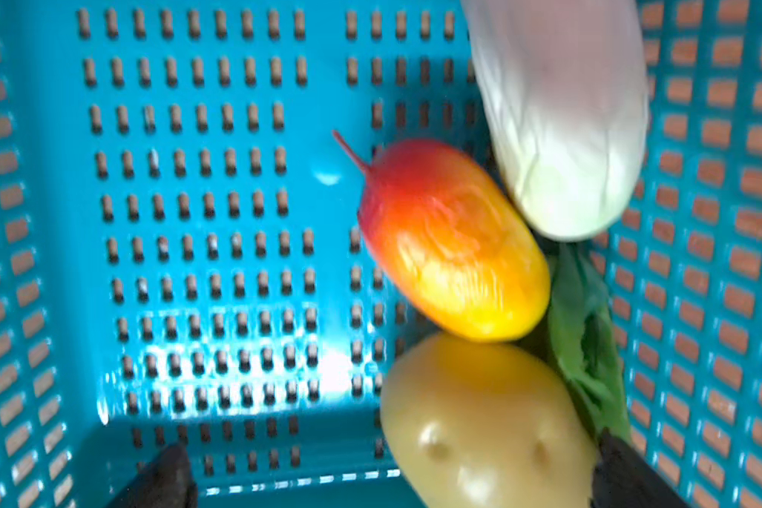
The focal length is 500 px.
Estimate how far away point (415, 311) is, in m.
0.208
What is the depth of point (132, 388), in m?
0.200
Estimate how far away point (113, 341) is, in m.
0.195
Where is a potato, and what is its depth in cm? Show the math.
Pixel: (493, 452)
Edge pixels: (423, 500), (568, 393)
Size in the image = sqrt((568 - 423)^2 + (500 - 393)^2) = 180 px
True size: about 6.3 cm
Depth = focal length * true size / size in the image = 500 * 6.3 / 180 = 17.5 cm
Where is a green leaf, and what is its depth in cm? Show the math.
Pixel: (577, 320)
Edge pixels: (549, 350), (613, 339)
Size in the image = sqrt((613 - 549)^2 + (350 - 339)^2) = 65 px
True size: about 2.3 cm
Depth = focal length * true size / size in the image = 500 * 2.3 / 65 = 17.7 cm
